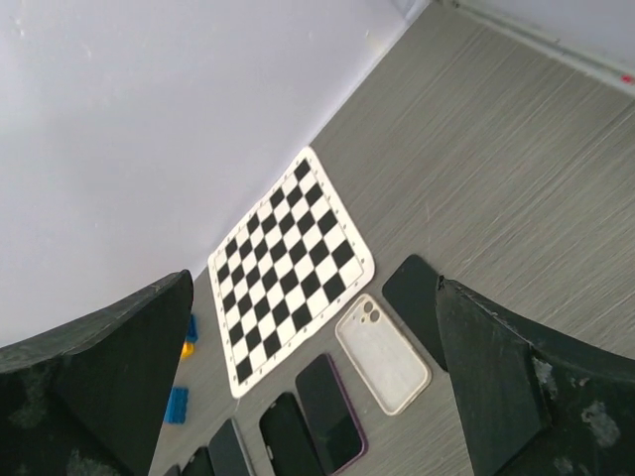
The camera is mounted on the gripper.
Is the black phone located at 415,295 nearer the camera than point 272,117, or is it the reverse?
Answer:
the black phone located at 415,295
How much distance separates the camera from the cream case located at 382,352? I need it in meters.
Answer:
0.54 meters
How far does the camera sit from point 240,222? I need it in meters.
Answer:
0.89 meters
